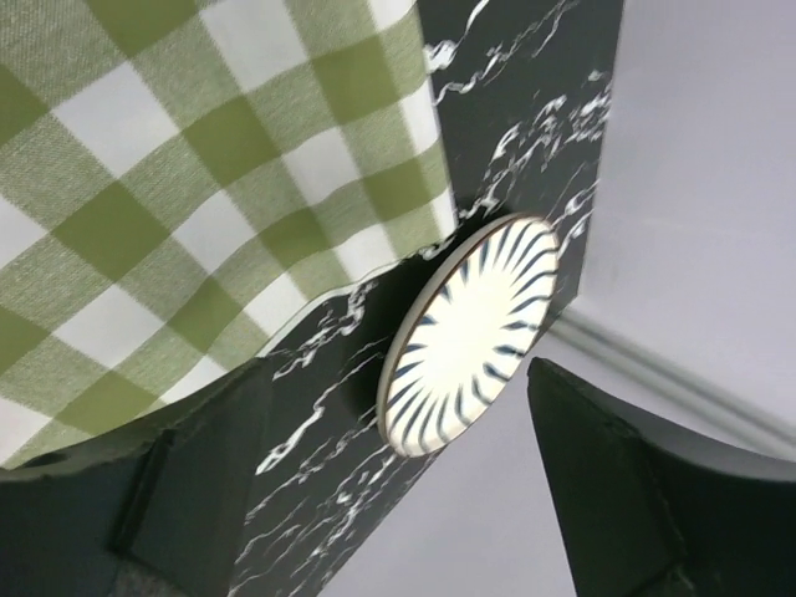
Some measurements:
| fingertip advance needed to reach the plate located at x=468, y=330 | 0.141 m |
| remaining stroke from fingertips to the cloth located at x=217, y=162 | 0.063 m |
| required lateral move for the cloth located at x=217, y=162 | left |
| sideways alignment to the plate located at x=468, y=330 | 0.052 m right |
